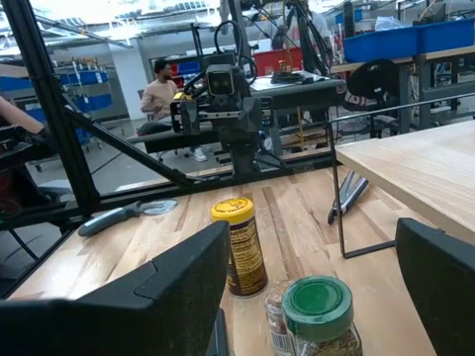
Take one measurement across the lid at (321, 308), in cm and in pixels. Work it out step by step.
Physical span ≈ 4.0 cm
Endpoints: (283, 311), (351, 306)
Apparent span = sqrt((351 - 283)^2 + (311 - 306)^2) = 68 px
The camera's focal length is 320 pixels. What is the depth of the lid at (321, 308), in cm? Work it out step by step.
Depth = focal length * physical span / apparent span = 320 * 4.0 / 68 = 18.8 cm
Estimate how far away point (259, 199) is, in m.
0.65
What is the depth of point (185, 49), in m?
4.50
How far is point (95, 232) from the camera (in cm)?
61.6
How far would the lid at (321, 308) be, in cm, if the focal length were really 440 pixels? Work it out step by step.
Depth = focal length * physical span / apparent span = 440 * 4.0 / 68 = 25.9 cm
